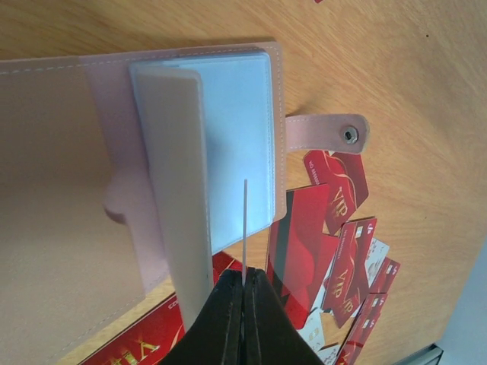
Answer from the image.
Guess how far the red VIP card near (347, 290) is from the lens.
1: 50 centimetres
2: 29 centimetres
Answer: 2
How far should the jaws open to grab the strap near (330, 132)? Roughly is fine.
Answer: 2 centimetres
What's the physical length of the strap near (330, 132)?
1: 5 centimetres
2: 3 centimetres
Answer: 1
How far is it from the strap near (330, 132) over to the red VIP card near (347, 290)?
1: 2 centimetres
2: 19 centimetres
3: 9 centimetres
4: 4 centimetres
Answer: 2
